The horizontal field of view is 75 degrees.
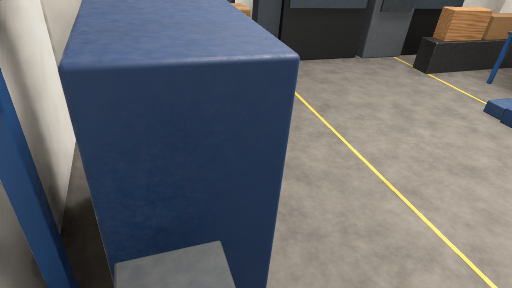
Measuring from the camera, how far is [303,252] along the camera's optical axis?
2.40m

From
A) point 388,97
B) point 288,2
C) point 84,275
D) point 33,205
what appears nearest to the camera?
point 33,205

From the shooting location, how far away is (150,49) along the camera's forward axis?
100.1cm

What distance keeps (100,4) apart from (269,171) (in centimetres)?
102.9

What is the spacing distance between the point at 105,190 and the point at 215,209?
1.342 feet

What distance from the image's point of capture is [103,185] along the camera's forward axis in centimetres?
107.8

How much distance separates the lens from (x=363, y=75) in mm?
5545

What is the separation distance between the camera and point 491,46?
598.1cm

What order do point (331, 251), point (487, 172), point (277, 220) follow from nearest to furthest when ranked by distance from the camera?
point (331, 251)
point (277, 220)
point (487, 172)

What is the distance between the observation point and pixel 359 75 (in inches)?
217.78

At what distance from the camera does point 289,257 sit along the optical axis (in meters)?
2.35

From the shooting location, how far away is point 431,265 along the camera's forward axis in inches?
93.89

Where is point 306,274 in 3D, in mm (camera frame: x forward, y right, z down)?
(2247, 340, 877)

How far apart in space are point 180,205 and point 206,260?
236 millimetres

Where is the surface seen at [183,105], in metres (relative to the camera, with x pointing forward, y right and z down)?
(1.021, -0.222, -0.118)

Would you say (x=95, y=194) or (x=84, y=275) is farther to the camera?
(x=84, y=275)

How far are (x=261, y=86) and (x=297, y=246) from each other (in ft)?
5.50

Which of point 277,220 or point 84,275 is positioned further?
point 277,220

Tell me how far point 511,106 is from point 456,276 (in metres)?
3.25

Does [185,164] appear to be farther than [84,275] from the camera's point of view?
No

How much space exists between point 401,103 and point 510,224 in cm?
228.0

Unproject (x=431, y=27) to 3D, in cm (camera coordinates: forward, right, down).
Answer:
(650.3, 341.5, -226.7)

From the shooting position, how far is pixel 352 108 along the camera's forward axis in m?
4.46
